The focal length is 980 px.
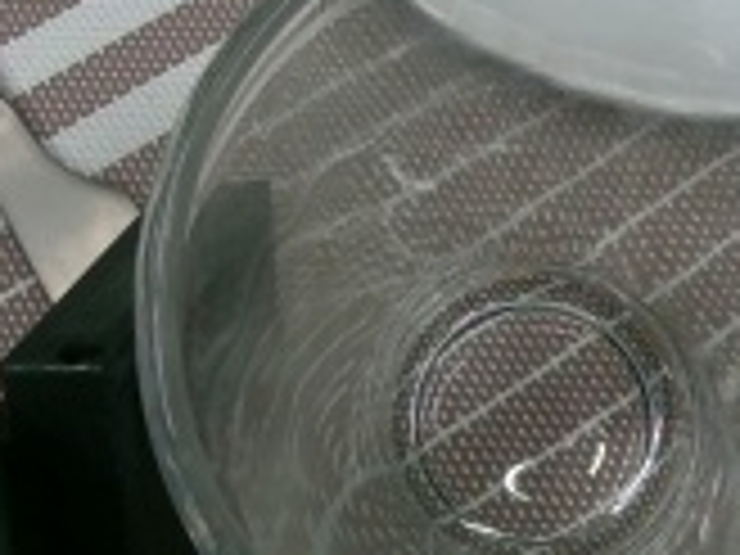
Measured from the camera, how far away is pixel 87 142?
19.1 cm

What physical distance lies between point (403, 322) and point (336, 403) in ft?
0.06

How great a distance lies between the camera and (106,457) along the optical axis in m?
0.08

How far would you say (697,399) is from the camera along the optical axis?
157 mm

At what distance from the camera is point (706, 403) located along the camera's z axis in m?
0.15

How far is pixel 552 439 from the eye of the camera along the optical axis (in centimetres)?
16.3

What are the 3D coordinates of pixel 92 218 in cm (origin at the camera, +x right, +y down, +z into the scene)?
(-5.0, -1.1, 18.3)

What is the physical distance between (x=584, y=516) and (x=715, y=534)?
0.073 ft

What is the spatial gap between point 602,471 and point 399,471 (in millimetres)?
34

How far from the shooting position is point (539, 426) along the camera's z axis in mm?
163

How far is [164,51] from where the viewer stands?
0.19 meters

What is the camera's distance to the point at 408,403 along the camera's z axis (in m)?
0.17

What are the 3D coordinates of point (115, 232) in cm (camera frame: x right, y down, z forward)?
(-4.5, -0.8, 18.2)

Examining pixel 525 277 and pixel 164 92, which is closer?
pixel 525 277

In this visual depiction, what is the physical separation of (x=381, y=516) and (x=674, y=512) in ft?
0.15

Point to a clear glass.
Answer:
(602, 336)
